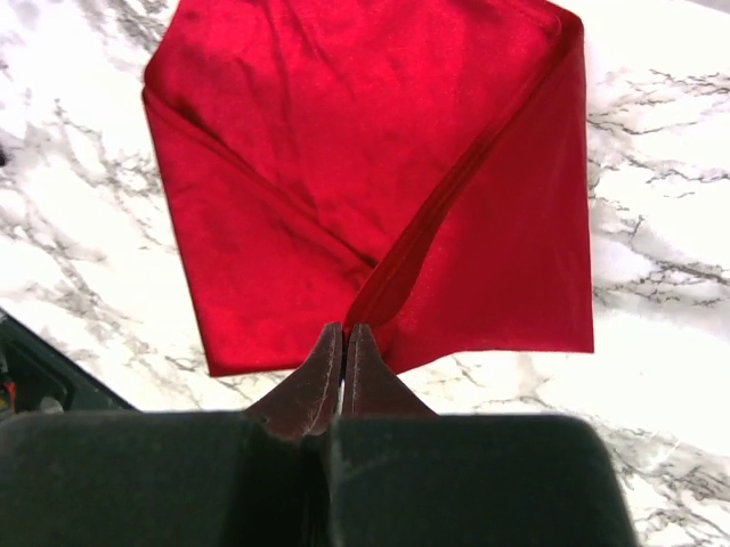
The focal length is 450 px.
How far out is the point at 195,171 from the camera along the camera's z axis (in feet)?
1.037

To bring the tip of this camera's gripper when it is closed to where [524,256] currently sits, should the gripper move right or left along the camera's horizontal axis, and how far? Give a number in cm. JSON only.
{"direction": "right", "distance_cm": 9.5}

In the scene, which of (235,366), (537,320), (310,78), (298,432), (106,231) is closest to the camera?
(298,432)

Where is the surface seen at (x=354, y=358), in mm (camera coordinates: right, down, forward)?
(-3, 20, 110)

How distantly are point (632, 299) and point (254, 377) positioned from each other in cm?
26.2

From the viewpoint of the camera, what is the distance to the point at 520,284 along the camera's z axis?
0.256 meters

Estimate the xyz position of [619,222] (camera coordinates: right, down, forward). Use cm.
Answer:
(13.6, -2.9, 24.0)

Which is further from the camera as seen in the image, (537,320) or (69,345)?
(69,345)

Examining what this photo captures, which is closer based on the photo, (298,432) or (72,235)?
(298,432)

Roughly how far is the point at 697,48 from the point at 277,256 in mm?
262

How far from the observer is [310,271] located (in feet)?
0.999

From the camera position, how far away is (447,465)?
0.103 feet

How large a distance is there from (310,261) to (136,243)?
0.163 metres

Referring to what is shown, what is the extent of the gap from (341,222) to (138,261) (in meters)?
0.187

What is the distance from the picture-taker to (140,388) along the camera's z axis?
1.288ft

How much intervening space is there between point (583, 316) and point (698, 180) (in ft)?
0.290

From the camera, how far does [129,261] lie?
0.369 meters

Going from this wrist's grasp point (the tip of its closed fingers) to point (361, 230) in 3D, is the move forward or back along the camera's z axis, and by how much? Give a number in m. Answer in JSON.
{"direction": "forward", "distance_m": 0.141}

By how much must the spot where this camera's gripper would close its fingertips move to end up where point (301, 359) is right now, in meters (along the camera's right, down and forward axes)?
(-0.040, 0.038, 0.159)

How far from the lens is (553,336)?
25.2 centimetres

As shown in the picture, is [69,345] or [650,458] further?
[69,345]

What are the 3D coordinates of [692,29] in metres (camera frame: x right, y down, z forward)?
(0.157, -0.119, 0.214)

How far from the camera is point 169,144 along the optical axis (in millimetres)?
315

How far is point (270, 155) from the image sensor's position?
0.304 m

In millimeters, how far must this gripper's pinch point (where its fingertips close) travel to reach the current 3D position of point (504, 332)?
141

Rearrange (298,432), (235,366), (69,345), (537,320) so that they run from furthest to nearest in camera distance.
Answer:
(69,345)
(235,366)
(537,320)
(298,432)

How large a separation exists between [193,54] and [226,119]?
0.051 metres
